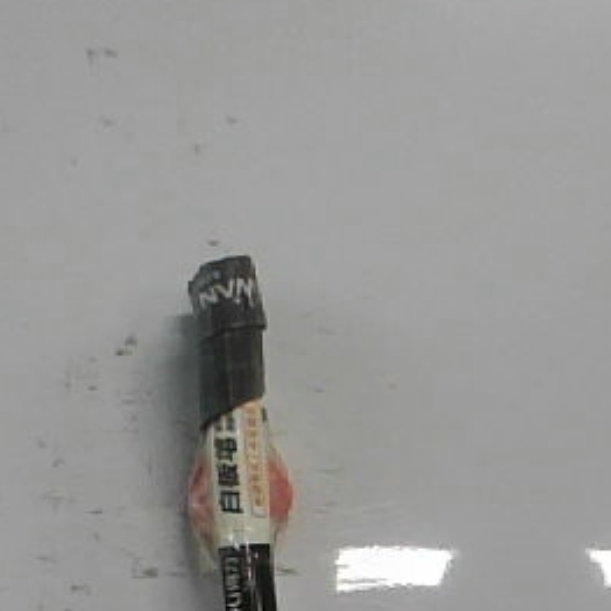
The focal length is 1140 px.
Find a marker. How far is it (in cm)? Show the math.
Location: (238, 486)
Opposite edges: (191, 476), (286, 476)
Apparent span = 286 − 191 = 95 px
Actual span ≈ 2.7 cm
Distance from the camera = focal length × actual span ÷ apparent span = 1140 × 2.7 ÷ 95 = 32.4 cm
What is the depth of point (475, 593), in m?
0.330
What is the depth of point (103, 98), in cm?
35.1
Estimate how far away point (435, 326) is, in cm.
34.1
